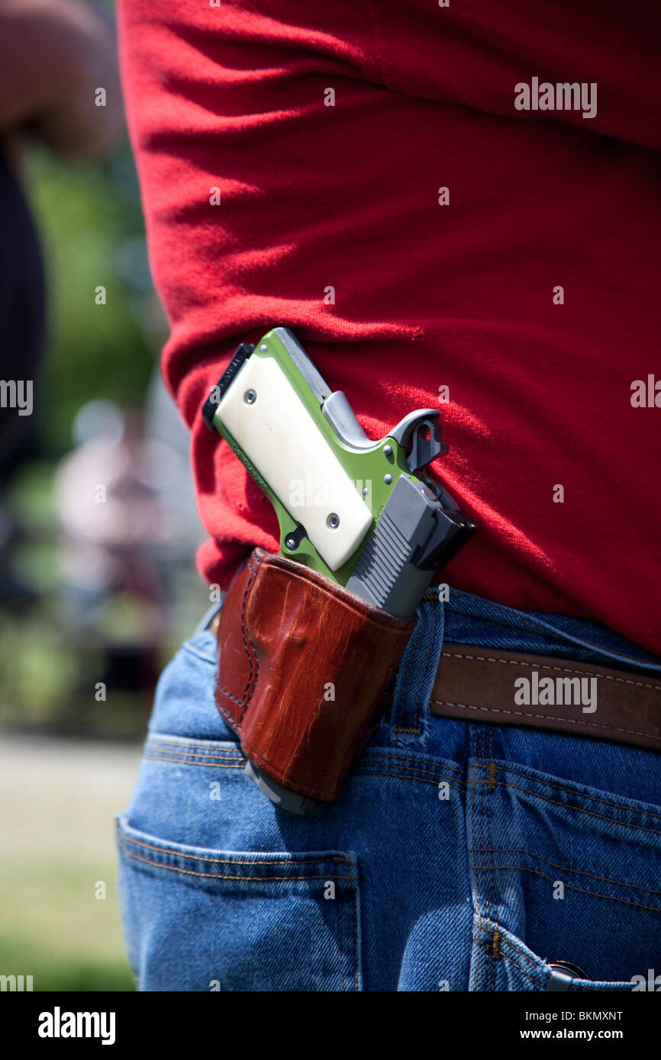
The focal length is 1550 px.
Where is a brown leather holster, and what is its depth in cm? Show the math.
Pixel: (302, 671)
Edge pixels: (285, 559), (321, 801)
Size in pixels = sqrt((321 - 285)**2 + (801 - 559)**2) = 245 px
Physical size ~ 11.0 cm
Depth = focal length * physical size / size in pixels = 1550 * 11.0 / 245 = 69.6 cm
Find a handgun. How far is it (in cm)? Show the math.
Pixel: (339, 484)
Edge pixels: (275, 328), (317, 811)
Size in pixels = sqrt((317 - 275)**2 + (811 - 328)**2) = 485 px
Physical size ~ 21.9 cm
Depth = focal length * physical size / size in pixels = 1550 * 21.9 / 485 = 70.0 cm
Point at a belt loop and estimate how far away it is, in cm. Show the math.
Pixel: (417, 676)
Edge pixels: (403, 744), (434, 595)
Size in pixels = sqrt((434 - 403)**2 + (744 - 595)**2) = 152 px
Physical size ~ 6.7 cm
Depth = focal length * physical size / size in pixels = 1550 * 6.7 / 152 = 68.3 cm
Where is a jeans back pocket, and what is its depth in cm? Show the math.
Pixel: (238, 916)
Edge pixels: (121, 899), (359, 935)
Size in pixels = sqrt((359 - 121)**2 + (935 - 899)**2) = 241 px
Physical size ~ 10.9 cm
Depth = focal length * physical size / size in pixels = 1550 * 10.9 / 241 = 70.1 cm
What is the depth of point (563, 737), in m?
0.684
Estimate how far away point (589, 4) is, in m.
0.659
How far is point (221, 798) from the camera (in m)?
0.719
